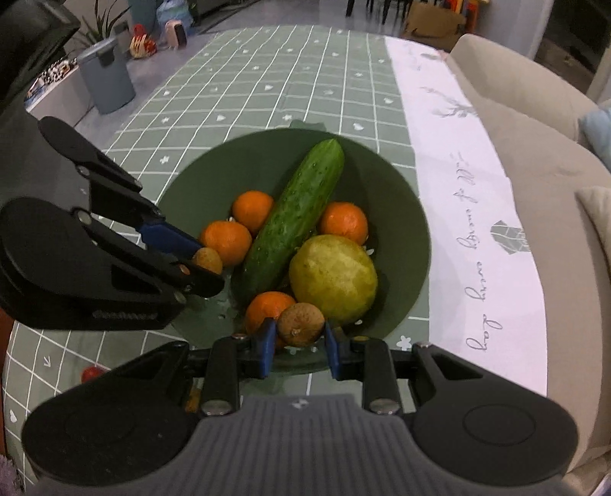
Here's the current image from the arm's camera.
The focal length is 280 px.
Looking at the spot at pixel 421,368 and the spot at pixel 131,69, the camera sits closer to the spot at pixel 421,368.
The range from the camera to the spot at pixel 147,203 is 0.15 meters.
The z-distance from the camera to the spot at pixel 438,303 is 0.24 meters.
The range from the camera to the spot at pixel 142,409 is 0.05 meters.
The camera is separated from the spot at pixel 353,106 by 0.39 meters.
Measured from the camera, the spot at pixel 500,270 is 0.25 meters away.
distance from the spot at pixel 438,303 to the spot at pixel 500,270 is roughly 0.09 meters
